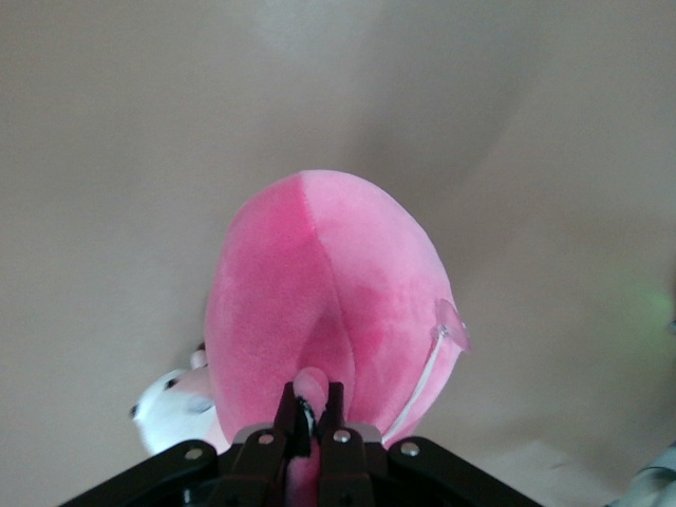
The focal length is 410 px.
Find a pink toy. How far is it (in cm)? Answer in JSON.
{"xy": [332, 289], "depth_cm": 15.7}
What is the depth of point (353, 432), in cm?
11.9
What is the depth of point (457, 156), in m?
0.46
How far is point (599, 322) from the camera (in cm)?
57.2
